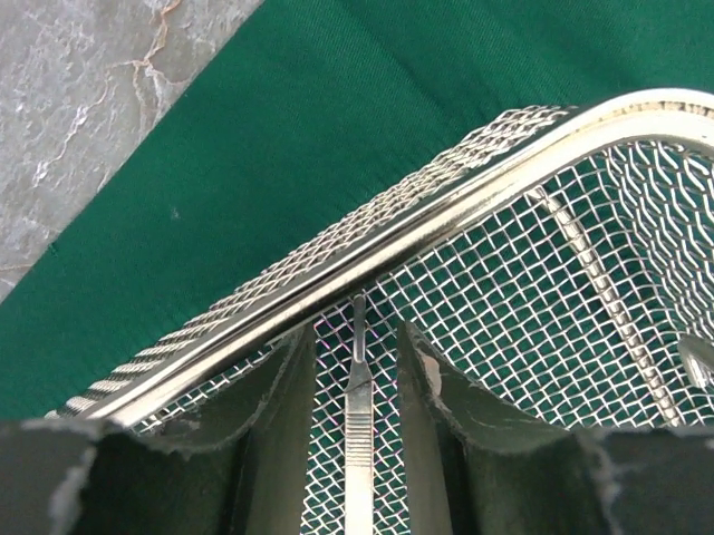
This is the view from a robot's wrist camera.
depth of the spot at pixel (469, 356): 15.8 cm
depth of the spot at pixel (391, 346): 15.8 cm
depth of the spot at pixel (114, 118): 13.9 cm
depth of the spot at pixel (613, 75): 13.2 cm
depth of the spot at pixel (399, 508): 17.7 cm
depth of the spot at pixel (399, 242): 8.0 cm
